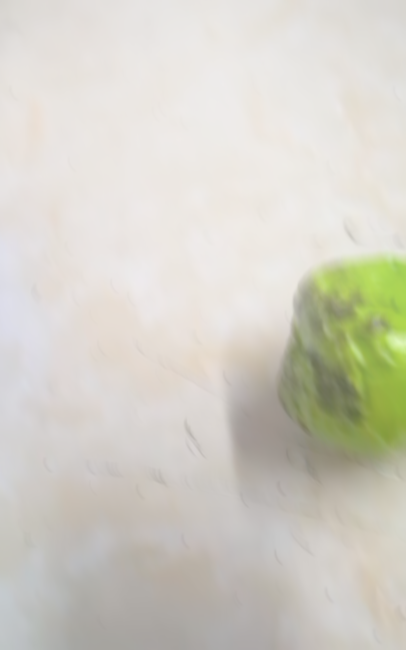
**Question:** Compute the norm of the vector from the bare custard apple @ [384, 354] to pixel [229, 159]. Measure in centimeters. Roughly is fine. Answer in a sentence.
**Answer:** They're about 20 cm apart.

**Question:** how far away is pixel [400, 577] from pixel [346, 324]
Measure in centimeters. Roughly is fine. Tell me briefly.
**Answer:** Just about 10 cm.

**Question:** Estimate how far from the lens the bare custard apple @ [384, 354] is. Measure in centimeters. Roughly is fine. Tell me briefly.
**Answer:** 19 cm, roughly.

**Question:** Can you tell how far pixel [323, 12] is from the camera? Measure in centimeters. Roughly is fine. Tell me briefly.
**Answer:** Close to 42 cm.

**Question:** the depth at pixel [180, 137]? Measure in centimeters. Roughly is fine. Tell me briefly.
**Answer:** Maybe 38 cm.

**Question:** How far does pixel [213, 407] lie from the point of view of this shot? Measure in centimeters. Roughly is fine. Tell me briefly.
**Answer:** Around 26 cm.

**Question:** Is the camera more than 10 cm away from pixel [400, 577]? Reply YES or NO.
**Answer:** YES

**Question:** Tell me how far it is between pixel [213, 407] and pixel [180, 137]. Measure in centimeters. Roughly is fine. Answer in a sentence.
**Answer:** It's about 19 cm.

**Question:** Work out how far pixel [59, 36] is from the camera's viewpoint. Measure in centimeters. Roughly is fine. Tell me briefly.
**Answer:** 47 cm.

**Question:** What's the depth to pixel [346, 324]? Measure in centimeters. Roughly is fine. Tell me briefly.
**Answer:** Estimated at 20 cm.

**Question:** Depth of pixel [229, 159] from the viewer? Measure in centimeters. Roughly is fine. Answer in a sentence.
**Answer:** It's roughly 36 cm from the lens.

